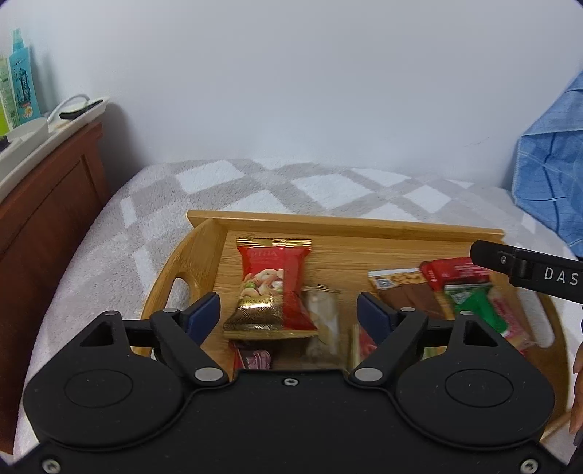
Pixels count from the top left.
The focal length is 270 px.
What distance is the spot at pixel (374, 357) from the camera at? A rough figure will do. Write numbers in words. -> seven centimetres
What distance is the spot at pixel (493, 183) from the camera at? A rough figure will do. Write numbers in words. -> forty-nine centimetres
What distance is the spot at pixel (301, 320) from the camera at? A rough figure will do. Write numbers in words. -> eighteen centimetres
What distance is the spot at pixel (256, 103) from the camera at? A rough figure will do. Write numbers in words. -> forty centimetres
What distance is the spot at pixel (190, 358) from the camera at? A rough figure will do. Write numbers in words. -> seven centimetres
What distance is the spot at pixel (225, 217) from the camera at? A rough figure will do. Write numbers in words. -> twenty-seven centimetres
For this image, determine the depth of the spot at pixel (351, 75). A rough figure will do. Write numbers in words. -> thirty-seven centimetres
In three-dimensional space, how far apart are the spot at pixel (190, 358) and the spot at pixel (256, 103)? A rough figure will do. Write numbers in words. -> forty-one centimetres
